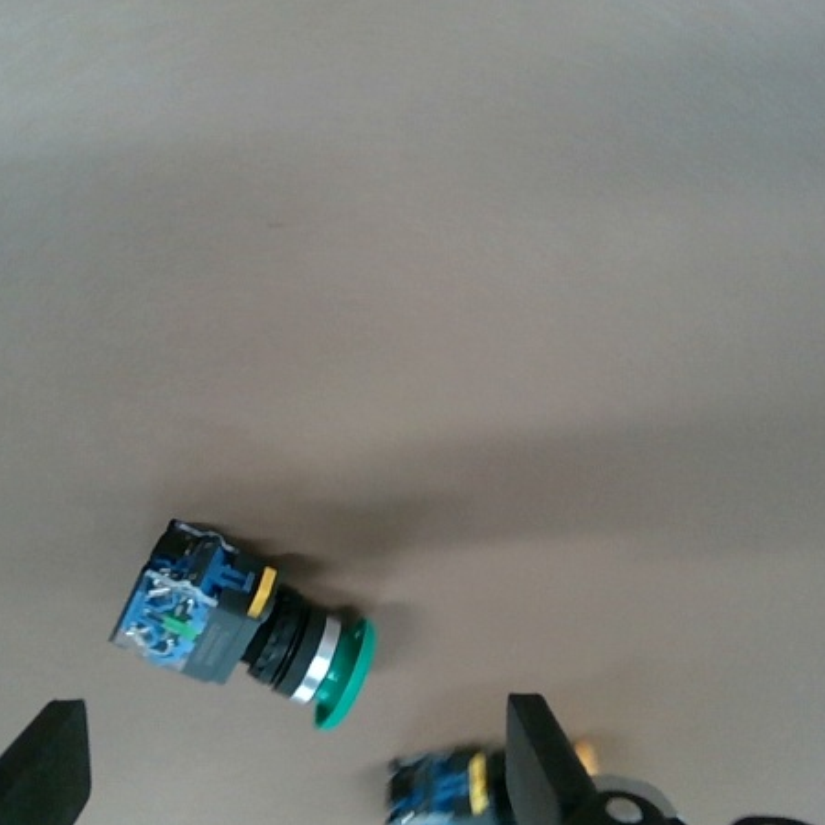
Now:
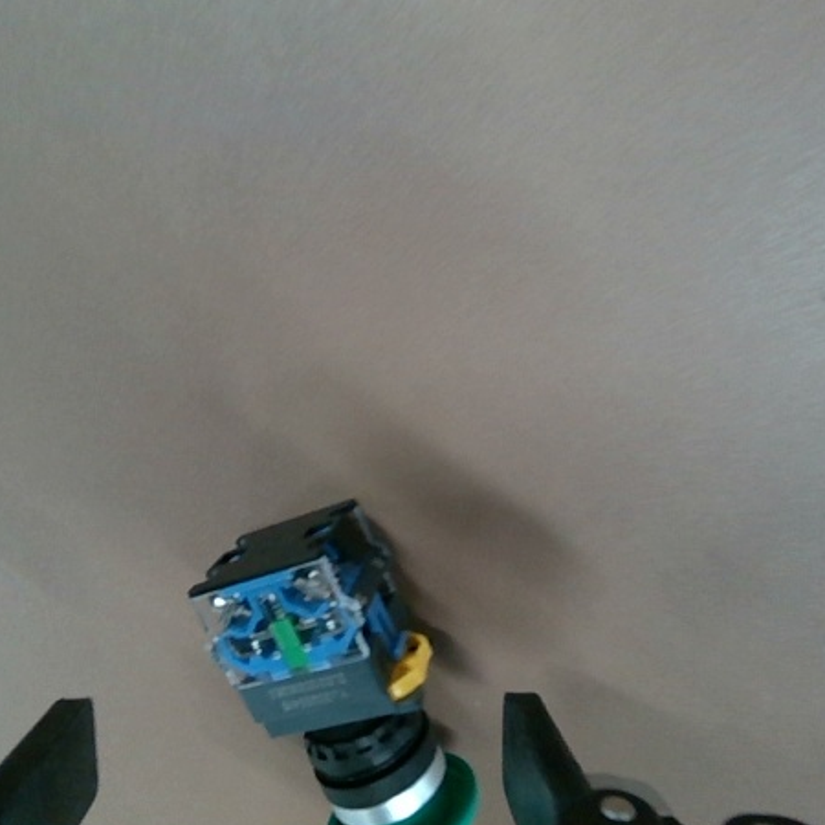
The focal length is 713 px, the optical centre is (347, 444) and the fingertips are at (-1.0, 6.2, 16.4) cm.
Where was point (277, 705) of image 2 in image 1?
[204, 665]
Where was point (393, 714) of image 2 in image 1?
[263, 624]
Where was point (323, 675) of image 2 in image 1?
[207, 631]
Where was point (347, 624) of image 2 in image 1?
[193, 595]
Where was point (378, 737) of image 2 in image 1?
[273, 643]
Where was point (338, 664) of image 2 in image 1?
[208, 619]
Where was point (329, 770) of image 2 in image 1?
[267, 678]
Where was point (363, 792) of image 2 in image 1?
[291, 676]
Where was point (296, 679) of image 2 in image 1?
[199, 644]
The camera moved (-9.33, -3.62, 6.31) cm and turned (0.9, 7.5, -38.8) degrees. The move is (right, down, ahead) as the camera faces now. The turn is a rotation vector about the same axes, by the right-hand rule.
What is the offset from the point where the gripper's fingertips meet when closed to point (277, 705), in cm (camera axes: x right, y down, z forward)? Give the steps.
In image 1: (204, 665)
Lens distortion: small
Corrected for the turn = (204, 665) rotated by (-0.9, -7.5, 38.8) degrees = (-8, 510)
Disparity in x = -8 - 277 = -285 px
Pixels from centre = -8 - 347 = -355 px
Depth = (focal length · move right - pixels from centre · move ahead) / disparity = (713 · (-9.33) - (-355) · 6.31) / (-285) = (-6652.29 - (-2240.05)) / (-285) = -4412.24 / (-285) = 15.5 cm
Right of the camera = (x - centre x) · depth / focal length = (277 - 347) · 15.5 / 713 = -1.5 cm
Down from the camera = (y - centre y) · depth / focal length = (705 - 444) · 15.5 / 713 = 5.7 cm
Offset = (right, down, depth) - fingertips = (-1.5, 5.7, 15.5) - (-1.0, 6.2, 16.4) = (-0.5, -0.5, -0.9) cm
Would closing now pinch that exact spot? yes
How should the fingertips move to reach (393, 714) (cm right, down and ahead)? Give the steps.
In image 1: (263, 624)
Lens distortion: small
Corrected for the turn = (263, 624) rotated by (-0.9, -7.5, 38.8) degrees = (70, 514)
Disparity in x = 70 - 393 = -323 px
Pixels from centre = 70 - 347 = -277 px
Depth = (focal length · move right - pixels from centre · move ahead) / disparity = (713 · (-9.33) - (-277) · 6.31) / (-323) = (-6652.29 - (-1747.87)) / (-323) = -4904.42 / (-323) = 15.2 cm
Right of the camera = (x - centre x) · depth / focal length = (393 - 347) · 15.2 / 713 = 1.0 cm
Down from the camera = (y - centre y) · depth / focal length = (714 - 444) · 15.2 / 713 = 5.8 cm
Offset = (right, down, depth) - fingertips = (1.0, 5.8, 15.2) - (-1.0, 6.2, 16.4) = (2.0, -0.4, -1.2) cm
Would closing now pinch that exact spot? maybe
